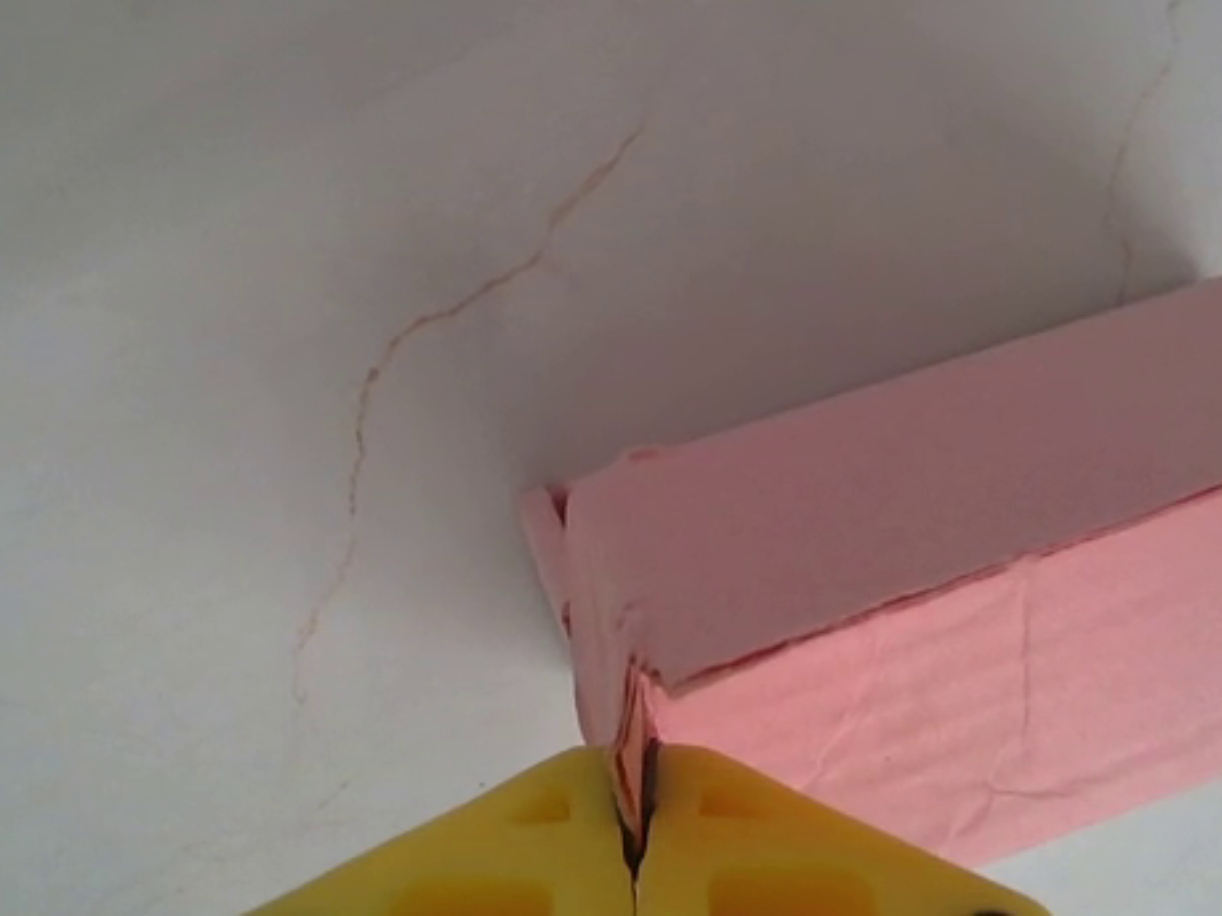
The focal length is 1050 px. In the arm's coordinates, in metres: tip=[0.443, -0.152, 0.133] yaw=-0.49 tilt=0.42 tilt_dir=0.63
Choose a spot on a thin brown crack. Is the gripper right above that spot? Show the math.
Thin brown crack: pixel (597, 179)
Going straight down, the gripper lands at: (532, 566)
Offset right in the picture: about 0.014 m
Offset up in the picture: about 0.072 m
Picture right, in the arm's axes = (cos(yaw), sin(yaw)) = (cos(-0.49), sin(-0.49)) = (0.882, -0.471)
Picture up, in the arm's axes = (-sin(yaw), cos(yaw)) = (0.471, 0.882)
Move = offset right * picture right + offset up * picture up = 0.014 * (0.882, -0.471) + 0.072 * (0.471, 0.882) = (0.046, 0.057) m
Goal = tip + move = (0.443, -0.152) + (0.046, 0.057) = (0.489, -0.095) m
Length of the move = sqrt(0.046^2 + 0.057^2) = 0.073 m
Lined up (within 0.02 m)? 0.073 >= 0.02, so no
